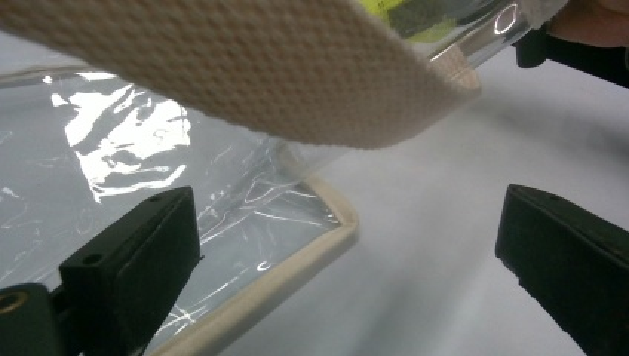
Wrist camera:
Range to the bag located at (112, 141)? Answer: About 7.7 in from the camera.
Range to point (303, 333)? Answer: About 5.2 in from the camera.
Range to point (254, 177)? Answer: About 7.3 in from the camera.
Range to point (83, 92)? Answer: About 9.0 in from the camera.
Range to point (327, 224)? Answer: About 6.8 in from the camera.
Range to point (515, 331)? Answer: About 5.9 in from the camera.
